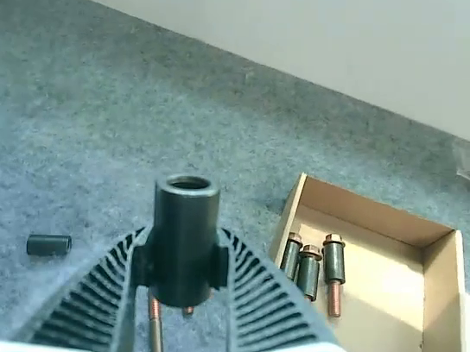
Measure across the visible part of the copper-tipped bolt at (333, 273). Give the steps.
Physical span ≈ 7.4 cm
Edge pixels: (333, 234), (335, 316)
Span in the image = √((335 - 333)² + (316 - 234)²) = 82 px
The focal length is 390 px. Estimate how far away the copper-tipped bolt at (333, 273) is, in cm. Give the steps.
Distance = focal length × physical span / span in the image = 390 × 7.4 / 82 = 35.2 cm
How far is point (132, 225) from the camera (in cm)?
37.2
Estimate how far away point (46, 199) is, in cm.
37.8
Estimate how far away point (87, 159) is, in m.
0.412
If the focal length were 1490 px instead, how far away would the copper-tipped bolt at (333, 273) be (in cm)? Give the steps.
Distance = focal length × physical span / span in the image = 1490 × 7.4 / 82 = 134.5 cm
